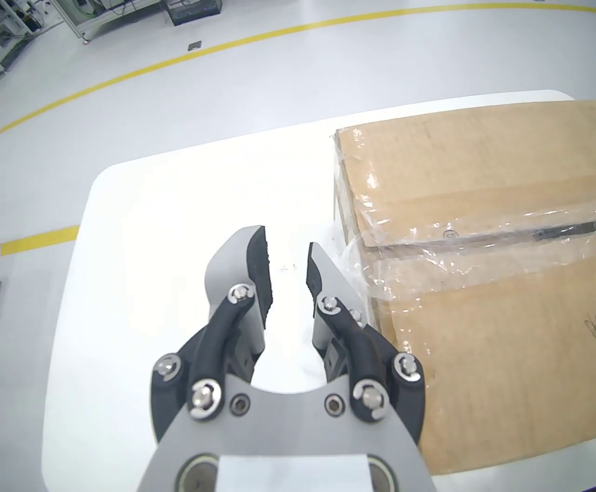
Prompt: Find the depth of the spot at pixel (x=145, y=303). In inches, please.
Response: 13.6 in from the camera.

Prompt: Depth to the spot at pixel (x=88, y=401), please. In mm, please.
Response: 303 mm from the camera.

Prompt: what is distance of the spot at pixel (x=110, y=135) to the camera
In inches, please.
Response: Close to 58.1 in.

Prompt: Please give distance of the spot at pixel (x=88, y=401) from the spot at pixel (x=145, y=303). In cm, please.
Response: Somewhere around 16.2 cm.

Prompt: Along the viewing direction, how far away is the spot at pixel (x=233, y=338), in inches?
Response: That's 3.1 in.

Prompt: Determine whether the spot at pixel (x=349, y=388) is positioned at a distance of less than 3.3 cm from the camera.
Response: No.

